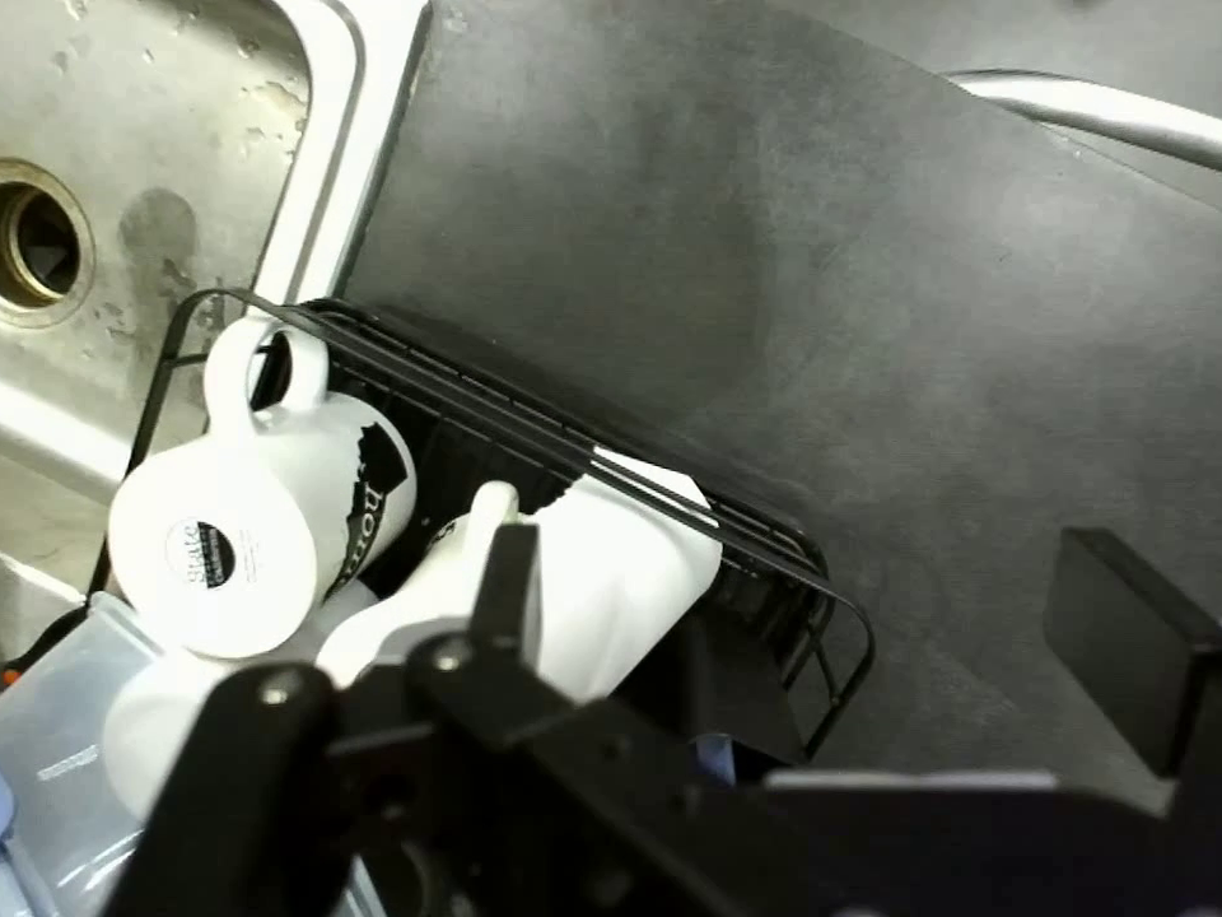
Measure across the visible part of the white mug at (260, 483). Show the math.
Real size ≈ 12.4 cm
Opposite edges: (137, 606), (348, 396)
Size in pixels = √((348 − 137)² + (606 − 396)²) = 298 px
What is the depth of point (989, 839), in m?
0.087
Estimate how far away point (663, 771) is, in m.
0.087
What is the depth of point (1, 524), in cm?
59.4
